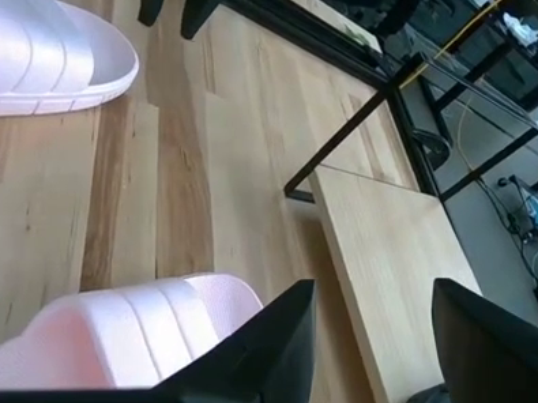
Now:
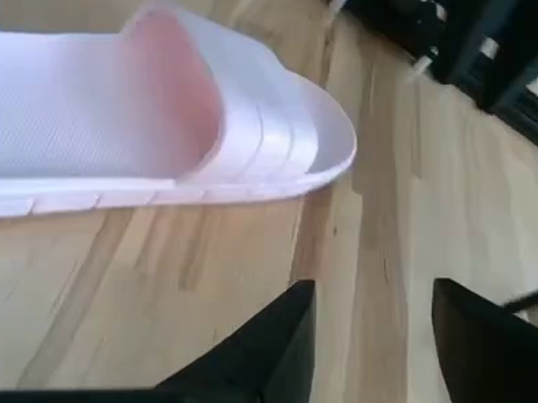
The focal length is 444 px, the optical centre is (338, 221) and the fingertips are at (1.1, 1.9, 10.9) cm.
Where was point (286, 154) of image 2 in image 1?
[61, 66]
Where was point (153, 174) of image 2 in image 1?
out of view
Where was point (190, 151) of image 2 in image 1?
out of view
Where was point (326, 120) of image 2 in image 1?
[105, 43]
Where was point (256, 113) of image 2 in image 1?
[24, 32]
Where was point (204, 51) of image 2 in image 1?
out of view
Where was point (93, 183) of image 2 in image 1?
out of view
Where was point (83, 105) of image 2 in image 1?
out of view
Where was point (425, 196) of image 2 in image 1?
[221, 107]
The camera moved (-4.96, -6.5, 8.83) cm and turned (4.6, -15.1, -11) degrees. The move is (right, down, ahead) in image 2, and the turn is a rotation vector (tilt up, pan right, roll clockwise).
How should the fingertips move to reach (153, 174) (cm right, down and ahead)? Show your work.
Match in image 1: out of view, so can't triangulate
Estimated depth ≈ 20.5 cm
Right of the camera = (x - centre x) × depth / focal length = (153 - 338) × 20.5 / 444 = -8.5 cm
Down from the camera = (y - centre y) × depth / focal length = (174 - 221) × 20.5 / 444 = -2.2 cm
From the fingertips = (right, down, depth) - fingertips = (-8.5, -2.2, 20.5) - (1.1, 1.9, 10.9) = (-9.6, -4.1, 9.6) cm
Would closing now pinch that exact spot? no
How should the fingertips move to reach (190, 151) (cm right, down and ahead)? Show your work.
Match in image 1: out of view, so can't triangulate
Estimated depth ≈ 20.8 cm
Right of the camera = (x - centre x) × depth / focal length = (190 - 338) × 20.8 / 444 = -6.9 cm
Down from the camera = (y - centre y) × depth / focal length = (151 - 221) × 20.8 / 444 = -3.3 cm
From the fingertips = (right, down, depth) - fingertips = (-6.9, -3.3, 20.8) - (1.1, 1.9, 10.9) = (-8.0, -5.2, 9.9) cm
Would closing now pinch that exact spot? no
